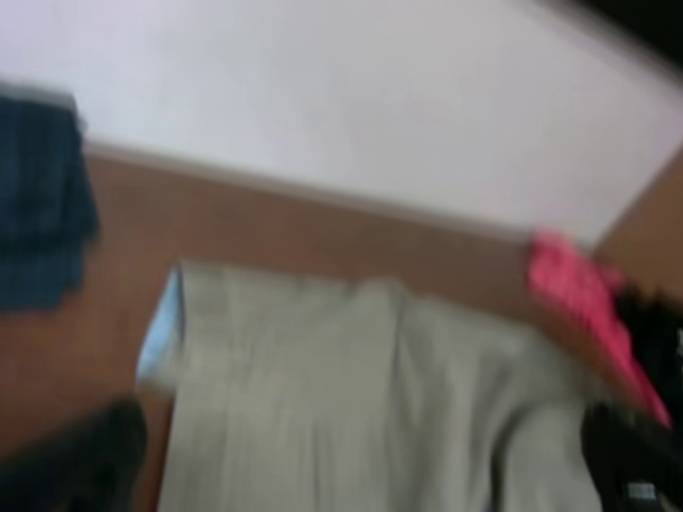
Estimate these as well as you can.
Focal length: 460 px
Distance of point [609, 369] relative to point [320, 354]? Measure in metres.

about 0.471 metres

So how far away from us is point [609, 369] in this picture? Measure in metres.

about 0.660 metres

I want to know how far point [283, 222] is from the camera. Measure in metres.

about 0.609 metres

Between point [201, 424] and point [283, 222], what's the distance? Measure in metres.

about 0.308 metres

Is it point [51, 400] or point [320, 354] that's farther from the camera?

point [320, 354]

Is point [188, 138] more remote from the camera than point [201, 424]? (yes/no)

yes

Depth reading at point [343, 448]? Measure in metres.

about 0.386 metres

